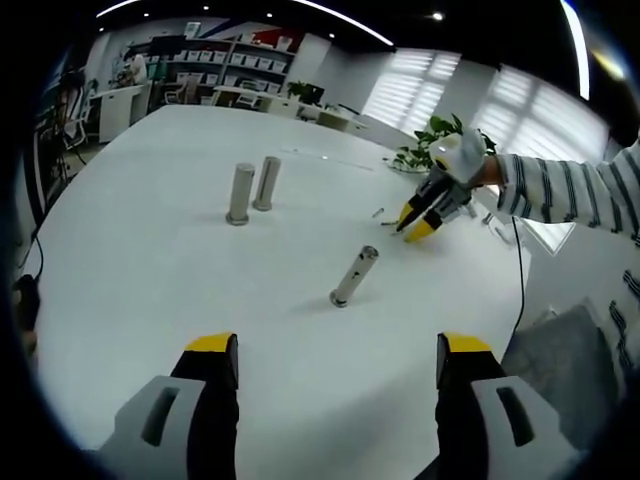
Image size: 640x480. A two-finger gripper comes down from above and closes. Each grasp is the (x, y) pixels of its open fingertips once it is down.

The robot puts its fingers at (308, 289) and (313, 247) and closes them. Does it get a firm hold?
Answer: No

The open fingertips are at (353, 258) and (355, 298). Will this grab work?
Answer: Yes

